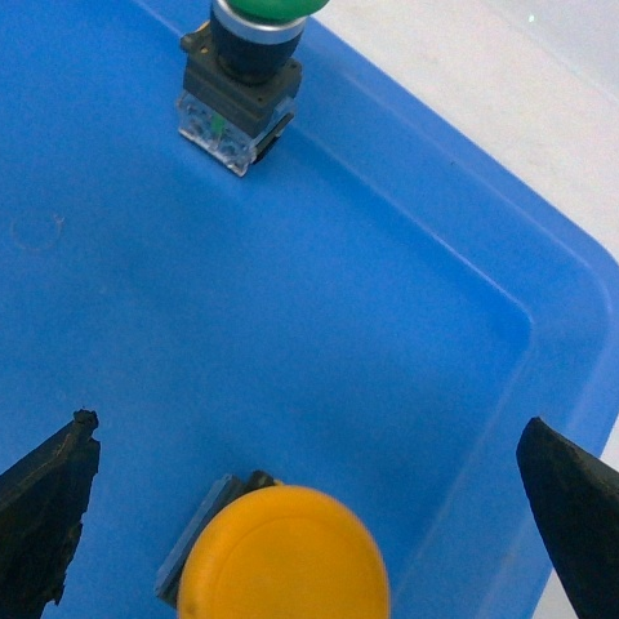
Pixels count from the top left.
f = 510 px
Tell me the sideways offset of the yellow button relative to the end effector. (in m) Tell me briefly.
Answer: About 0.005 metres to the left, I think.
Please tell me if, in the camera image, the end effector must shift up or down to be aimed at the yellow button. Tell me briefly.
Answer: Needs to go down.
